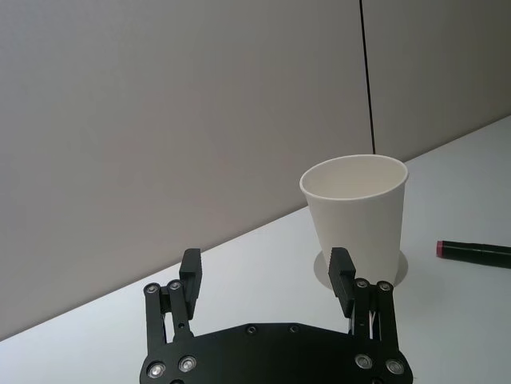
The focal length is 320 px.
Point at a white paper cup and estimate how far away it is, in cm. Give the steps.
Location: (355, 211)
Edges: (311, 213), (401, 221)
Size in the image = √((401 - 311)² + (221 - 213)²) = 90 px
Actual size ≈ 7.3 cm
Distance = focal length · actual size / size in the image = 320 · 7.3 / 90 = 26.0 cm
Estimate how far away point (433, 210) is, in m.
0.385
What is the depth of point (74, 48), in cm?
30.4
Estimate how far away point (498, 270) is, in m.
0.281
